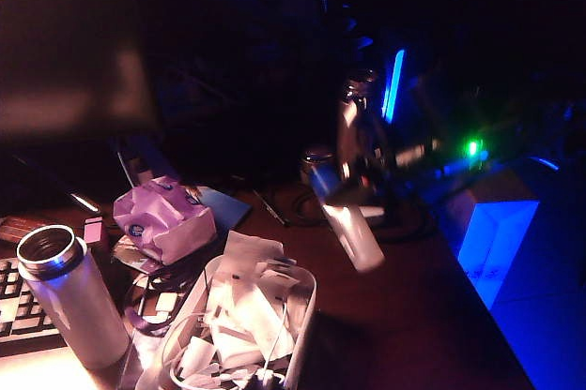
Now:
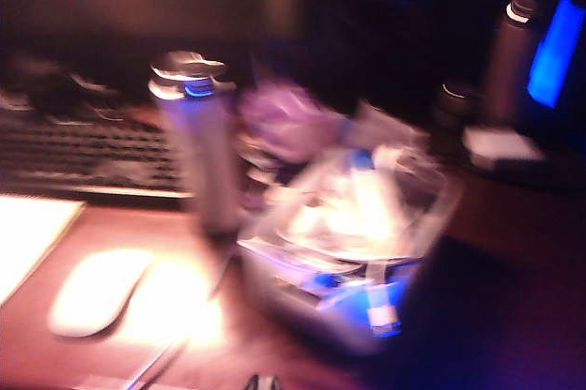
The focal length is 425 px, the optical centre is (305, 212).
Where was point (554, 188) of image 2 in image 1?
[399, 240]
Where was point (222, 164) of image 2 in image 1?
[97, 313]
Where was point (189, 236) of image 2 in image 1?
[79, 377]
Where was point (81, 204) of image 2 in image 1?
out of view
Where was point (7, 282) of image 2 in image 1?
out of view
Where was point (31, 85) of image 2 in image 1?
out of view
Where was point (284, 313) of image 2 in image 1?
out of view
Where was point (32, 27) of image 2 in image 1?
out of view
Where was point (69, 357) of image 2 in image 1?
out of view
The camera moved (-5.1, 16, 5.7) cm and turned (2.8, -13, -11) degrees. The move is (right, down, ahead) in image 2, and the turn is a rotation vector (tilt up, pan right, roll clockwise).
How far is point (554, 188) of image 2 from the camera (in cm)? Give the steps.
In image 1: (399, 240)
Lens distortion: small
With the camera's turn undone = (399, 240) rotated by (-2.8, 13, 11) degrees = (498, 293)
Shift in y = 293 - 188 = 105 px
Pixels from centre = 293 - 212 = 81 px
Depth = (focal length · move down - pixels from centre · move ahead) / shift = (425 · 16 - 81 · 5.7) / 105 = (6800 - 461.7) / 105 = 6338.3 / 105 = 60.4 cm
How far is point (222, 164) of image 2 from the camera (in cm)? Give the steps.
In image 1: (97, 313)
Lens distortion: small
With the camera's turn undone = (97, 313) rotated by (-2.8, 13, 11) degrees = (189, 296)
Shift in y = 296 - 164 = 132 px
Pixels from centre = 296 - 212 = 84 px
Depth = (focal length · move down - pixels from centre · move ahead) / shift = (425 · 16 - 84 · 5.7) / 132 = (6800 - 478.8) / 132 = 6321.2 / 132 = 47.9 cm
